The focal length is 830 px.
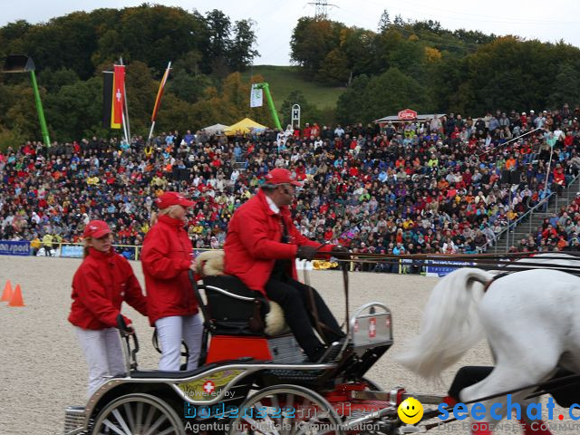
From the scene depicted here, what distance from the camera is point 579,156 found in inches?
901

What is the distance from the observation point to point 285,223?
19.1 feet

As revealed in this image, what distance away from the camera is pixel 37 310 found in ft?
45.3

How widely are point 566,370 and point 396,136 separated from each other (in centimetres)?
2382

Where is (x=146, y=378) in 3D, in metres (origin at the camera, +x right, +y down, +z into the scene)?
(-0.90, 1.00, 5.15)

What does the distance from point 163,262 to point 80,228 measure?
25646mm

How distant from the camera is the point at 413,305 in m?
14.5

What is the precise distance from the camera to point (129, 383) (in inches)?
207

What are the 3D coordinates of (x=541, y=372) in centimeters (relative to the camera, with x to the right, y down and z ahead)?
(143, 88, 471)

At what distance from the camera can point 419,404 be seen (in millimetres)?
5164

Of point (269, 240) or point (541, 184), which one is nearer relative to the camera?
point (269, 240)

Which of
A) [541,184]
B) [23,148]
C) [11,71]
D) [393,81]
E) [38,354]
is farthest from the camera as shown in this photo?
[393,81]

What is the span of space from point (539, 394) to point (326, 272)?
59.6 feet

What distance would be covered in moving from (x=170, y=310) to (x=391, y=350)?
5.14 metres

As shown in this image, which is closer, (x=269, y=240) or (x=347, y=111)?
(x=269, y=240)

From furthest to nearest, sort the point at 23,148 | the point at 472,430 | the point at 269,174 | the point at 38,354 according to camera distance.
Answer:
the point at 23,148, the point at 38,354, the point at 269,174, the point at 472,430

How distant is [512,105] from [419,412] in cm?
5636

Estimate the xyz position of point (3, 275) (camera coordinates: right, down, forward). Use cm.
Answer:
(-710, 142, 2035)

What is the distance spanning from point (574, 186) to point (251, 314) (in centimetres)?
1898

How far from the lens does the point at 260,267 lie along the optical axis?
5389 millimetres

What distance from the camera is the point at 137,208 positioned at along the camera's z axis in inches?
1209

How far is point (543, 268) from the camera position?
525 centimetres
